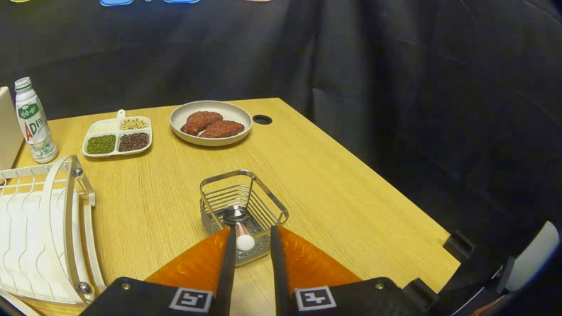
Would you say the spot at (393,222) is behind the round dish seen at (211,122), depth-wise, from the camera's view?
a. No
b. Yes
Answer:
a
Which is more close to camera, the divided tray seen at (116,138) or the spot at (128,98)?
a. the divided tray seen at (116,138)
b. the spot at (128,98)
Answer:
a
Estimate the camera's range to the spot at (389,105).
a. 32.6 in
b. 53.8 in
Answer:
a
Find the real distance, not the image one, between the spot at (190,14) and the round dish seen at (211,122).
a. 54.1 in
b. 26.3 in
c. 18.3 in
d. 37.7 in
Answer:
c
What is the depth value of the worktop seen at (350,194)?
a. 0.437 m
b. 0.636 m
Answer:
a
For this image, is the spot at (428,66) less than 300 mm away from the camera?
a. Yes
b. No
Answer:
b
